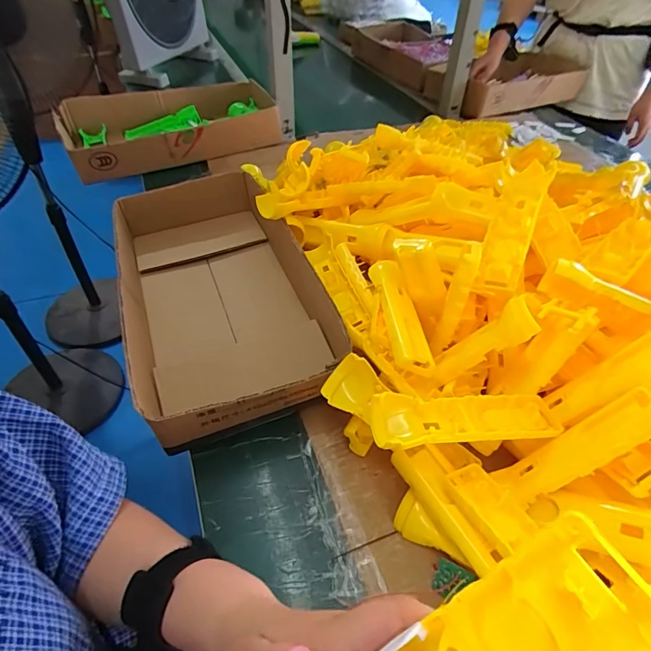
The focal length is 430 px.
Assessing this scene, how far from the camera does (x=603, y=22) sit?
3.773ft

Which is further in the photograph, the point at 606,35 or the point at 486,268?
the point at 606,35

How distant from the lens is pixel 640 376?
339 mm

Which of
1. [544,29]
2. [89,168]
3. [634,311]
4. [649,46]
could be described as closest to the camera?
[634,311]

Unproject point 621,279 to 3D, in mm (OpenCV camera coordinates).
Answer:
(272, -43, 391)

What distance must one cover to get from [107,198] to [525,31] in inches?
52.01

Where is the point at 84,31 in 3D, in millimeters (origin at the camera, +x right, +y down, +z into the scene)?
(-995, -1218, 1758)

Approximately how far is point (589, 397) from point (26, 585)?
1.395 feet

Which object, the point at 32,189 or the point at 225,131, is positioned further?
the point at 32,189

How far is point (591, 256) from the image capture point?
1.373 feet

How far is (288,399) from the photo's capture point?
1.429 feet

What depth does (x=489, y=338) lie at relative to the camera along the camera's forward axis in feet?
1.285

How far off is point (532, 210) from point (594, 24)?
1.142 metres

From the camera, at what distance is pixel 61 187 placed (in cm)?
117.4

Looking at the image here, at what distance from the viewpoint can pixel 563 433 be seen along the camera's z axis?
365mm

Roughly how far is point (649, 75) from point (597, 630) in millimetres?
1552

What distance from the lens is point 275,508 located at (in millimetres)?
404

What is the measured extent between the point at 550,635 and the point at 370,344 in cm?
30.6

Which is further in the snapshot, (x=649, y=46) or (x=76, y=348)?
(x=76, y=348)

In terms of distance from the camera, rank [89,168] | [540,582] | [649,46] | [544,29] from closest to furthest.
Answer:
1. [540,582]
2. [89,168]
3. [649,46]
4. [544,29]

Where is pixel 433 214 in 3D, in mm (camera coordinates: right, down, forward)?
(135, -139, 532)

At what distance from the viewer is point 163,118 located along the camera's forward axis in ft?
2.973

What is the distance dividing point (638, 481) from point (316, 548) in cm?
26.7
